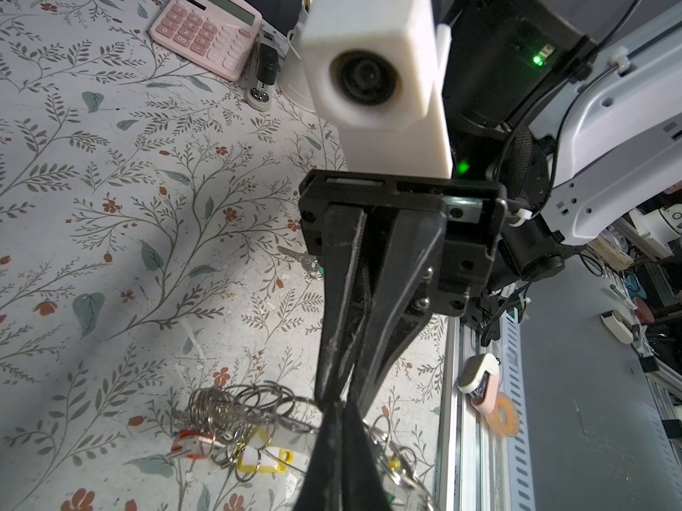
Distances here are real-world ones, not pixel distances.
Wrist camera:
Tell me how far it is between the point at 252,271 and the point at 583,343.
That's roughly 0.620 m.
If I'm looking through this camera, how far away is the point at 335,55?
About 0.083 m from the camera.
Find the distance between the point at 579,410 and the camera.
0.450 m, roughly.
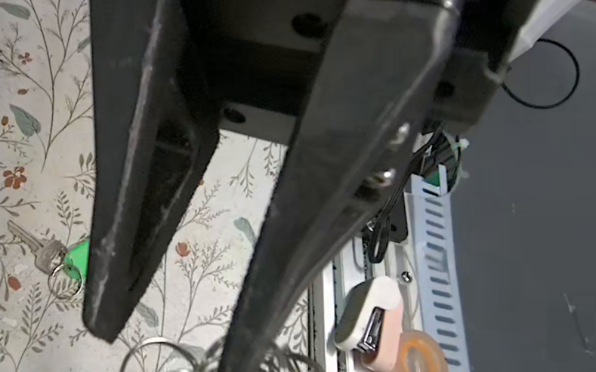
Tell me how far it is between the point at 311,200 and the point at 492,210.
That's roughly 0.494 m.
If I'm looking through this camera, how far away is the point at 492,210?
About 0.570 m from the camera.
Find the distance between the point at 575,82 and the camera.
0.724 m, roughly.
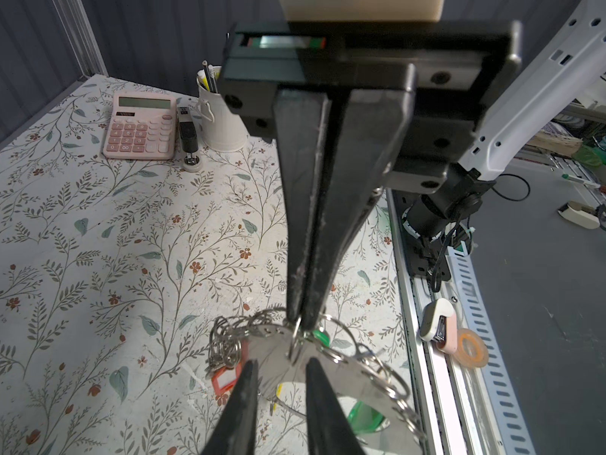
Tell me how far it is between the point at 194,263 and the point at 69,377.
That's roughly 0.179 m.
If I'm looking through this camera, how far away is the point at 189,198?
About 0.428 m from the camera.
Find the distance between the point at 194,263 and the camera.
0.366 m, roughly.
